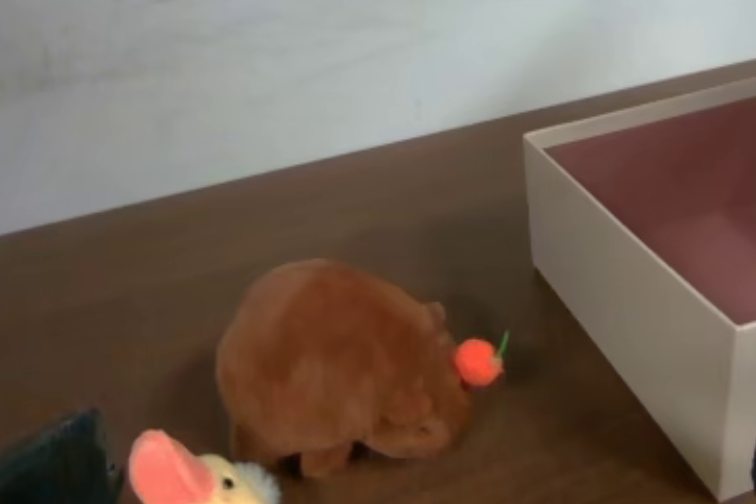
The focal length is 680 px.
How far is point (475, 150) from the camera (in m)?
0.601
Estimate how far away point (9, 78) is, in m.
0.525
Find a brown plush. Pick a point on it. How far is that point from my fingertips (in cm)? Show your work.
Where the fingertips would meet: pixel (435, 441), depth ≈ 9.5 cm
Brown plush: pixel (336, 348), depth ≈ 28.3 cm
Ahead = object depth − fingertip depth = 28.3 − 9.5 = 18.8 cm
Right of the fingertips ≈ -4.3 cm
Down from the fingertips ≈ 2.8 cm
Straight-line distance = √(ahead² + right² + down²) = √(18.8² + (-4.3)² + 2.8²) = 19.5 cm
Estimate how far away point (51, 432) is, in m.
0.083
